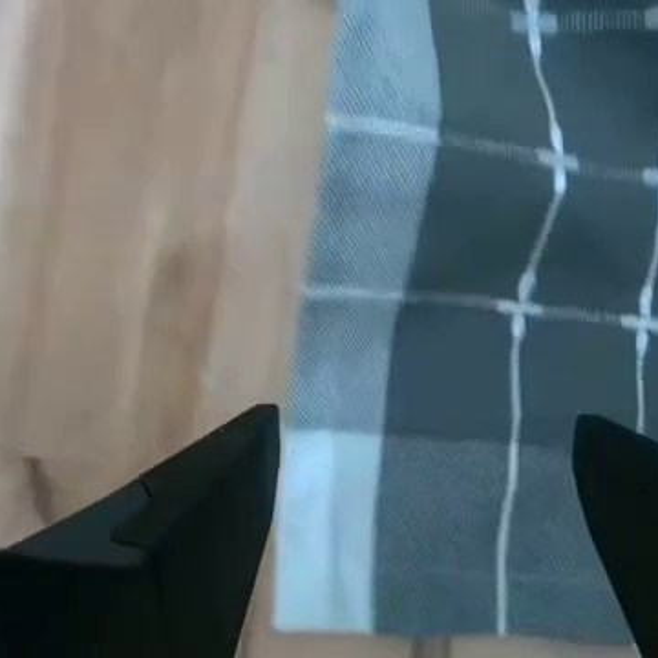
Prompt: The grey cloth at x=485, y=331 — how much sideways and how much up or down to line up? Use millimeters. Roughly is fine.
Response: Adjust 13 mm right and 11 mm up.

Prompt: Looking down the gripper's axis, how far ahead of the tips is the grey cloth at x=485, y=331? Use millimeters. Roughly is fine.
Response: Estimated 25 mm.

